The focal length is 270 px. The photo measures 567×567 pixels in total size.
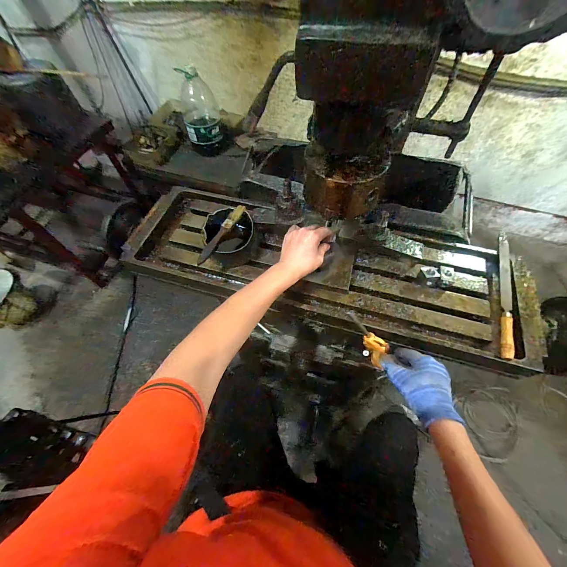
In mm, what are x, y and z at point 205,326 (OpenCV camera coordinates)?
(-96, 52, 327)

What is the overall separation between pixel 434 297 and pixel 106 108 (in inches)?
80.32

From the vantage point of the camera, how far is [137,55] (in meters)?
1.616

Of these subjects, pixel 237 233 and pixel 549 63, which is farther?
pixel 549 63

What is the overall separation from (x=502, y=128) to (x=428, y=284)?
4.243 ft

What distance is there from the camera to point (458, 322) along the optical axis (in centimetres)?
47.3

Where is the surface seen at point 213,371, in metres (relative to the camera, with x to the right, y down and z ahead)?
(-0.082, 0.103, 0.314)

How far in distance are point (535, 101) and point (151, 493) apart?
1.776 meters

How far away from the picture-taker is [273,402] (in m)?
0.652

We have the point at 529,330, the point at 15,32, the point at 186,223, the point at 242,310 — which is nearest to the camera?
the point at 242,310

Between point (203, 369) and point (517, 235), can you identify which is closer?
point (203, 369)

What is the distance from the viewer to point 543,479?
1.385m

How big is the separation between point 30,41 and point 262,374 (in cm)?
222.6

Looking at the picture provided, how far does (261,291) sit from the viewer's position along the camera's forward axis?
1.292ft

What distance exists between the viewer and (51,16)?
1430 millimetres

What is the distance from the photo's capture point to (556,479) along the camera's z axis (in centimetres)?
134.6

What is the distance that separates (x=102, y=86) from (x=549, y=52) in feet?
7.084

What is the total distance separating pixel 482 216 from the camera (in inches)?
63.98

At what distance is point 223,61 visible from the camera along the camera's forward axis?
1518mm

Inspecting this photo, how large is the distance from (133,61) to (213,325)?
2.075 m

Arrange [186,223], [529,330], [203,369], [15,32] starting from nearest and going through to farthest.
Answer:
[203,369], [529,330], [186,223], [15,32]

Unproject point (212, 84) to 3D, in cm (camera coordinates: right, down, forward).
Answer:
(-44.0, -123.3, 165.9)

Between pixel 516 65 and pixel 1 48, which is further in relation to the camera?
pixel 1 48
